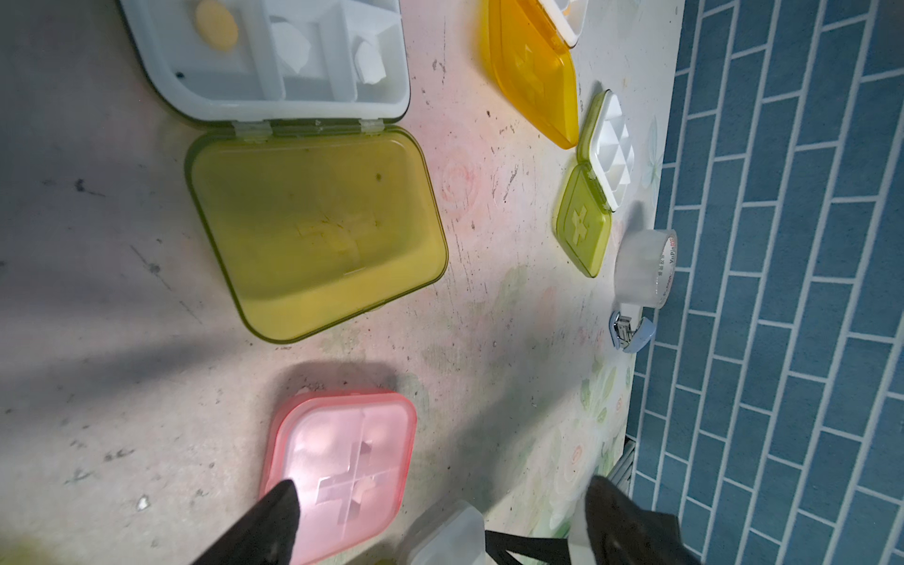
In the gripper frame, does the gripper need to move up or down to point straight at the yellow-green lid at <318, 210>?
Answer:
Move the gripper up.
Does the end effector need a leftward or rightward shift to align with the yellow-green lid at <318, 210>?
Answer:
Left, as far as I can tell.
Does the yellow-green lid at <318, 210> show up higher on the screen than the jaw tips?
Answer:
Yes.
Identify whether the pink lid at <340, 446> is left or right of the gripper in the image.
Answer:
Confirmed: left.
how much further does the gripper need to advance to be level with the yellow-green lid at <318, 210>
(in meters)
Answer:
The yellow-green lid at <318, 210> is 0.075 meters ahead.
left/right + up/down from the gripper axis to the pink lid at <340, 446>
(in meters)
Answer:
Go 0.046 meters left and 0.031 meters down.
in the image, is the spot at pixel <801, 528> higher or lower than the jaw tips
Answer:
In the image, the spot at pixel <801, 528> appears lower than the jaw tips.
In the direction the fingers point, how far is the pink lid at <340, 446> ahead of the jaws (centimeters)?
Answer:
3.9 centimeters forward.
